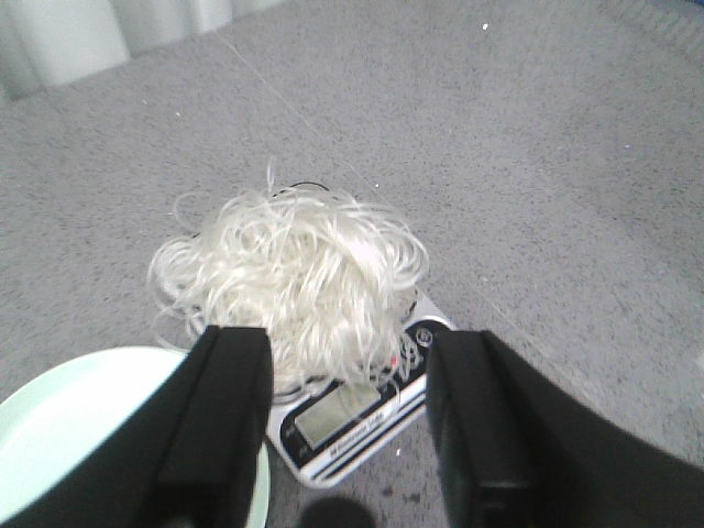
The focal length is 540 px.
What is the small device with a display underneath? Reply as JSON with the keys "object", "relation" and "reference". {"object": "digital scale", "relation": "under", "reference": "pile of pale tangled strands"}
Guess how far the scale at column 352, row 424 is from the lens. 13.4in.
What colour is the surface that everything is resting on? The surface is grey.
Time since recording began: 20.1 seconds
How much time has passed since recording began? 20.1 seconds
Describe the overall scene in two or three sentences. A tangled pile of pale, noodle-like strands sits on a small digital scale. Part of a round, pale green dish is visible at the lower left, and two dark gripper fingers reach in from the bottom of the view.
